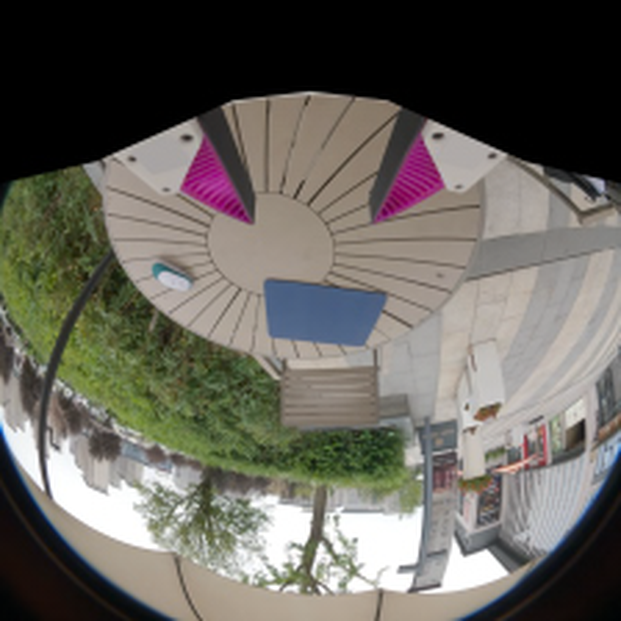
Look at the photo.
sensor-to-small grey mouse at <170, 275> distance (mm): 452
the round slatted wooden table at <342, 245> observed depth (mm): 402
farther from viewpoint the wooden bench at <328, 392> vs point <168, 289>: wooden bench at <328, 392>
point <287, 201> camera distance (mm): 345
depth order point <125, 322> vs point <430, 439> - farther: point <430, 439>
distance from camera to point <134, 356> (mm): 1385
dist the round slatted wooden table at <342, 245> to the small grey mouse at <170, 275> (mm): 358
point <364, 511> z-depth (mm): 3695
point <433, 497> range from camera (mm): 3199
